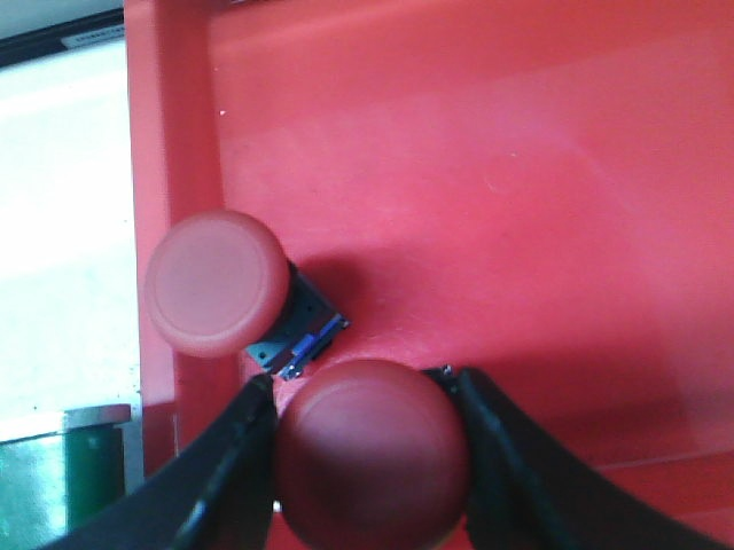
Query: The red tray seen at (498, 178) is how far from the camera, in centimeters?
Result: Roughly 21.7 cm from the viewpoint.
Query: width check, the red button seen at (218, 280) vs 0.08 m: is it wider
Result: No
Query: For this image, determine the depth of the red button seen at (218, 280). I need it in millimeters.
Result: 140 mm.
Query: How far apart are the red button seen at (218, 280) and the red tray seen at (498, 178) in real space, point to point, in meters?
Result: That's roughly 0.122 m.
